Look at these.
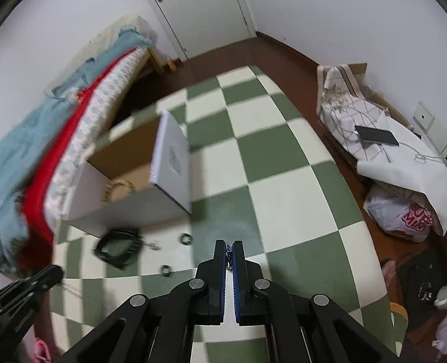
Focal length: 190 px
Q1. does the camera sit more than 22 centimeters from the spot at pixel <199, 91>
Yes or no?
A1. Yes

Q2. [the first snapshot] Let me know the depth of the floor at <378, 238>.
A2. About 45.3 centimeters

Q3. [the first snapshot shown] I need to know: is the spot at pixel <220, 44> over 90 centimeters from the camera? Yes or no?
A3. Yes

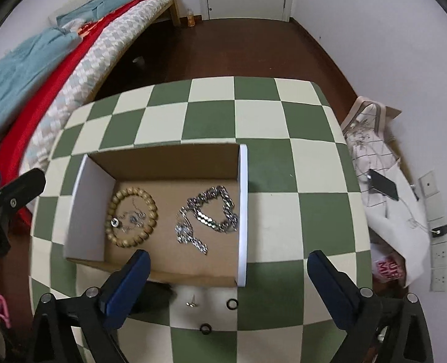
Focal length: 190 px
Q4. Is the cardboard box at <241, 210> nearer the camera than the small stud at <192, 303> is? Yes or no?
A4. Yes

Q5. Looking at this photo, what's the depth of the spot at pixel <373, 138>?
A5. About 53.9 centimeters

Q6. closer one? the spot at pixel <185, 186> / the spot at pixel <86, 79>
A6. The spot at pixel <185, 186>

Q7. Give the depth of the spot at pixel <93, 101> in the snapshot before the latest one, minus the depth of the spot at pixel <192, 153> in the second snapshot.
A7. 54.3 centimeters

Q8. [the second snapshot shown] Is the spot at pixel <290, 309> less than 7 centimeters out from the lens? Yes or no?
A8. No

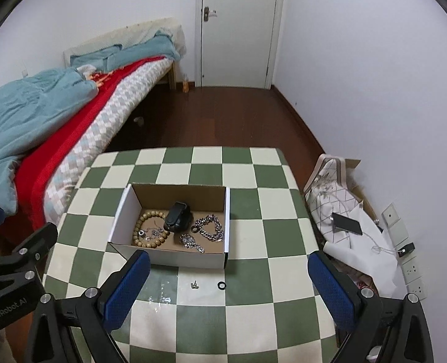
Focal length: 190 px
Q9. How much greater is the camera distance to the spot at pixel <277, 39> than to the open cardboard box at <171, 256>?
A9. About 143.3 centimeters

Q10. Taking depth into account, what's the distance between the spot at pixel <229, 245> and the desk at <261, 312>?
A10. About 12.9 centimeters

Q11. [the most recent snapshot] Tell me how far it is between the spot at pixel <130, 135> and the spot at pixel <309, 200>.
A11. About 133.7 centimeters

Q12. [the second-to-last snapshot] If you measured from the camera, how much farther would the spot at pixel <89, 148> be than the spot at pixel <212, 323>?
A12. About 10.8 centimeters

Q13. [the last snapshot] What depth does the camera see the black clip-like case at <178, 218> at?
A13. About 29.2 centimeters

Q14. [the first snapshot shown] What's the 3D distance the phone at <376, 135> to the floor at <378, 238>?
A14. About 33.5 centimeters

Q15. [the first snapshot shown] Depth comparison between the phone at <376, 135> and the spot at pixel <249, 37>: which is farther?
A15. The spot at pixel <249, 37>

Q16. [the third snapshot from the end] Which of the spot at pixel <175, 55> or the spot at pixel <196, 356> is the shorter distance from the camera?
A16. The spot at pixel <196, 356>

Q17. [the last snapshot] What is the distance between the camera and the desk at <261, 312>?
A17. About 23.7 centimeters

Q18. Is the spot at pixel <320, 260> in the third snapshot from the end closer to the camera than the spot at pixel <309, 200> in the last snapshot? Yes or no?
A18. Yes

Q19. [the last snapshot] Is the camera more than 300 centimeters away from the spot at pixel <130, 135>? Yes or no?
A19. No

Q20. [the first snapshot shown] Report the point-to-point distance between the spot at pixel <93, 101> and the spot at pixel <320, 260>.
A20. About 105.4 centimeters

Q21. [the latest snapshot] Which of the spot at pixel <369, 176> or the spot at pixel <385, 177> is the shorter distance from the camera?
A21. The spot at pixel <385, 177>

